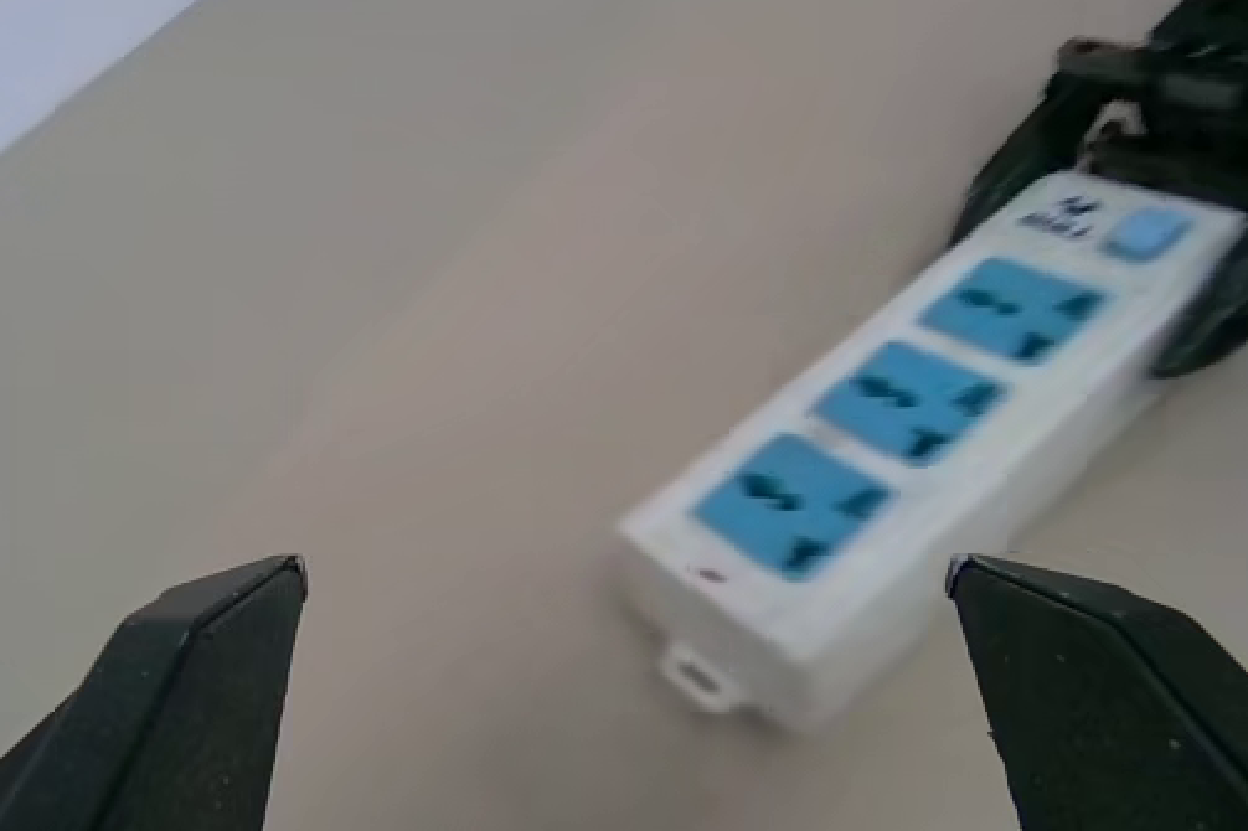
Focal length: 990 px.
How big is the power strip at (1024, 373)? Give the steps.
True size ≈ 18.3 cm
Edges: (663, 672), (1226, 208)
Apparent size = √((1226 - 663)² + (672 - 208)²) = 730 px
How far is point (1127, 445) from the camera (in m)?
0.262
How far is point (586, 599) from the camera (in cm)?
28.0
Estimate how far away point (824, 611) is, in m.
0.209
